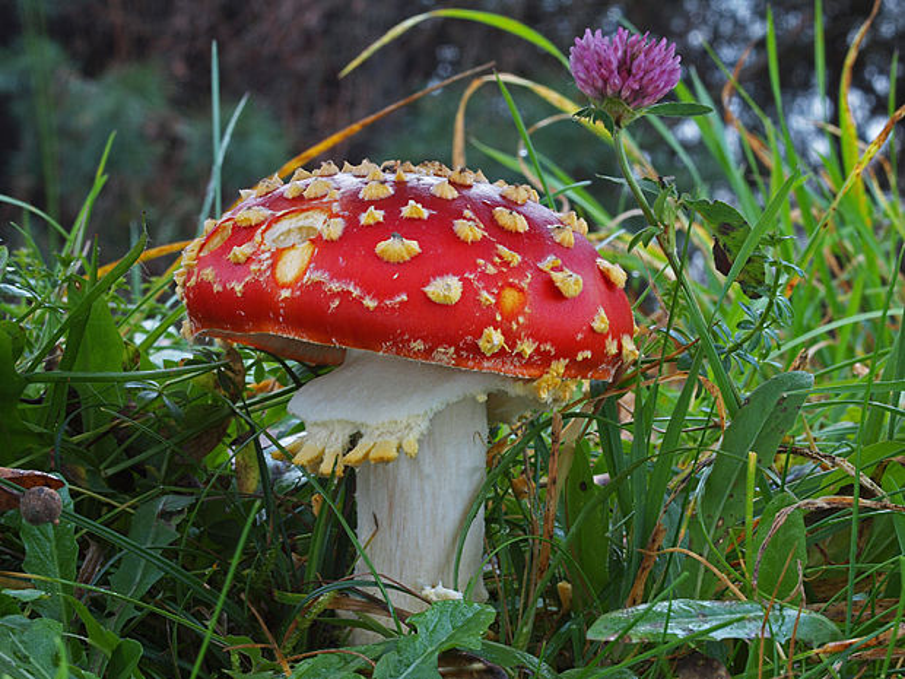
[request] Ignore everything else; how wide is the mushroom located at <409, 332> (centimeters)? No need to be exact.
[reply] Approx. 11 cm.
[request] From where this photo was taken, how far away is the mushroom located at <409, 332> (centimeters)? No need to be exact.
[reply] Approx. 29 cm.
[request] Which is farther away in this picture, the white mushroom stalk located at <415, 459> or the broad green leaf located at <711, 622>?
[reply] The white mushroom stalk.
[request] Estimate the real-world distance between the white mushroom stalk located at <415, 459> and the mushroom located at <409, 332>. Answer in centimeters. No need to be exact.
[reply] Approx. 5 cm.
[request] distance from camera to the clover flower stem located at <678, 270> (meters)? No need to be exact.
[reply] Approx. 0.30 m.
